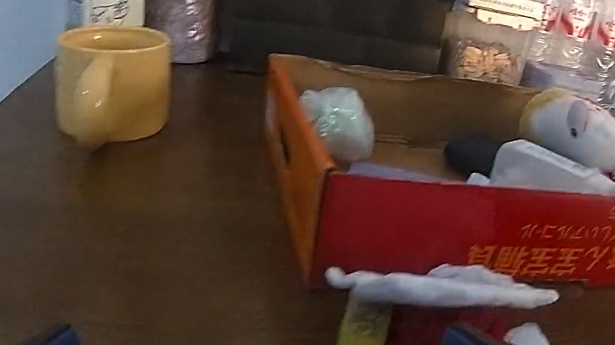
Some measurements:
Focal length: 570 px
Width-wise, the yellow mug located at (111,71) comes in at 0.093 m.
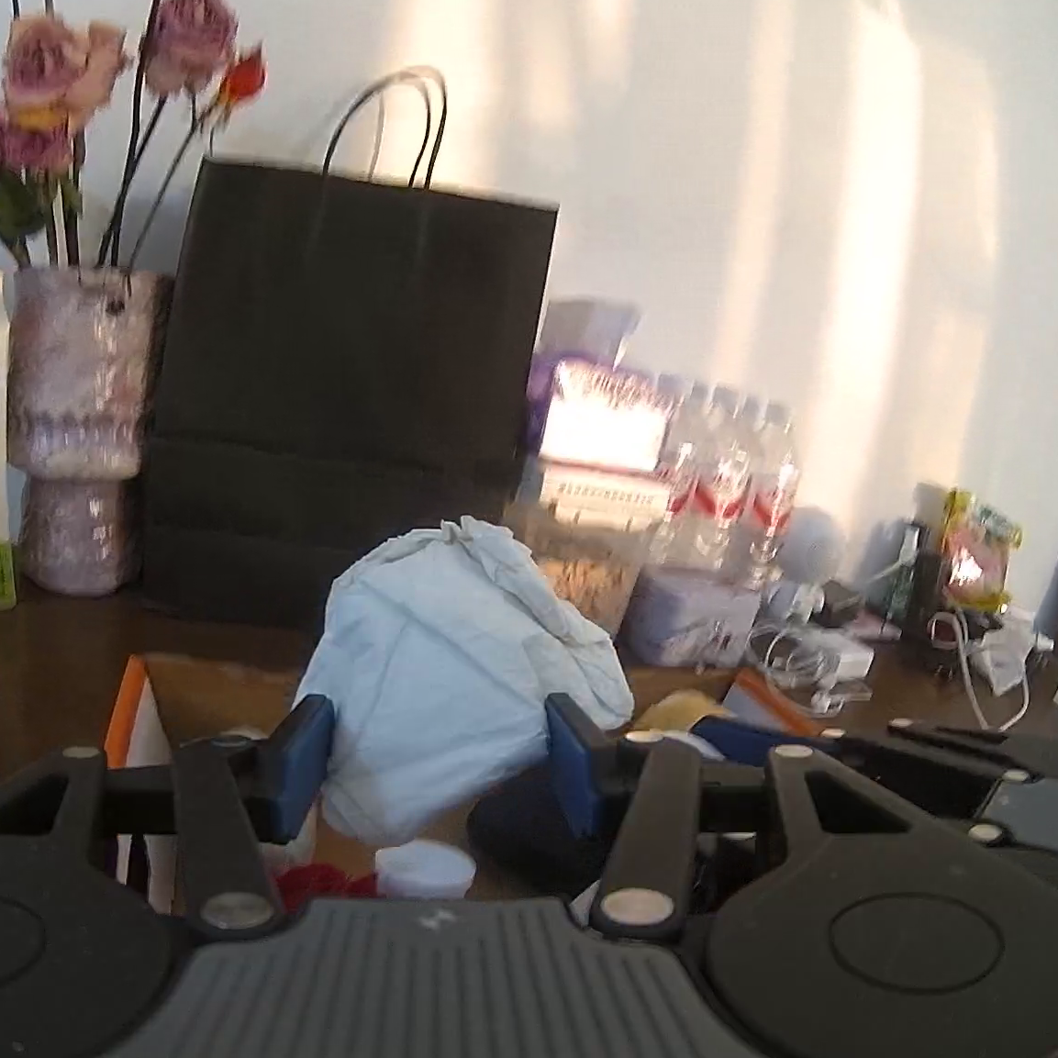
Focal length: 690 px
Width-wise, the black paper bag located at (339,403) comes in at 0.256 m.
